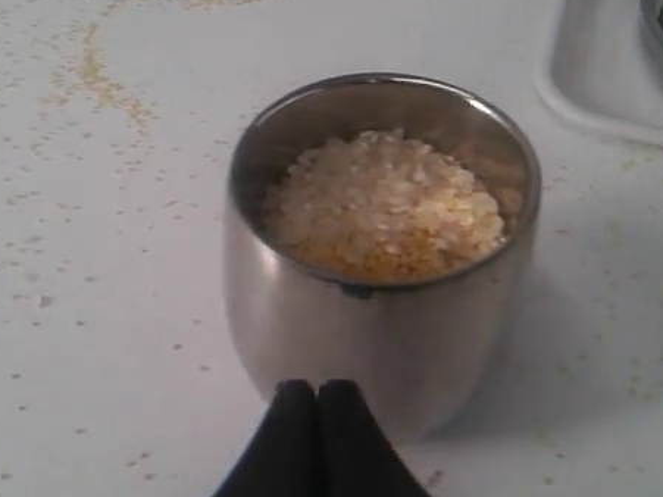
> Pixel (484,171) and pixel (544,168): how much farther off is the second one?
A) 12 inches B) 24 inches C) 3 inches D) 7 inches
C)
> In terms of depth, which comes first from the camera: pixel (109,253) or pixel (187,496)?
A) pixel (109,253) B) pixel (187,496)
B)
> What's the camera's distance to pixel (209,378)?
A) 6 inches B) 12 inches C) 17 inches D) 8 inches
D)
